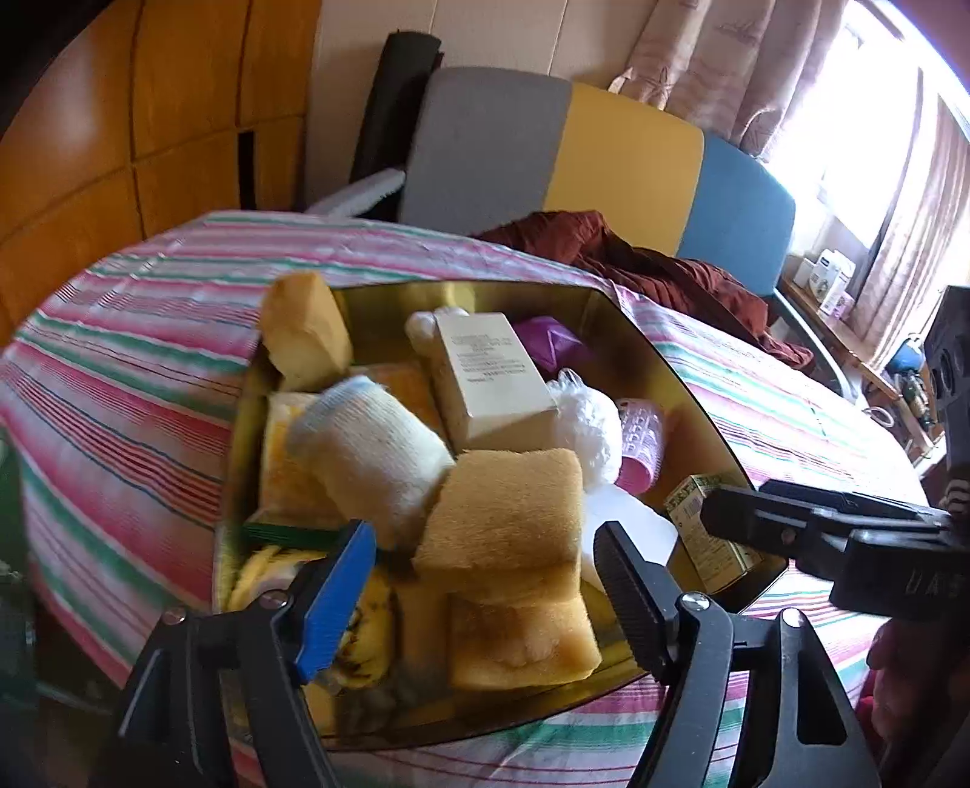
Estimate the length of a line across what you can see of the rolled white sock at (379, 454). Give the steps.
Actual size: about 5.3 cm
Opposite edges: (335, 505), (414, 415)
Size in pixels = sqrt((414 - 335)^2 + (505 - 415)^2) = 120 px
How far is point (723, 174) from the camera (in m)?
0.688
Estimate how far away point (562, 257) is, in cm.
53.8
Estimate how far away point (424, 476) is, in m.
0.150
